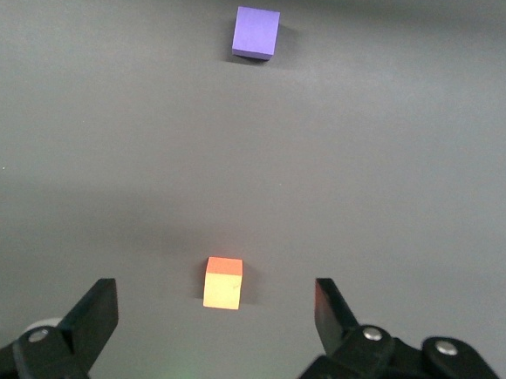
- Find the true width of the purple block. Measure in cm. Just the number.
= 6.0
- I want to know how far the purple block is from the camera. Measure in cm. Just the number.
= 48.5
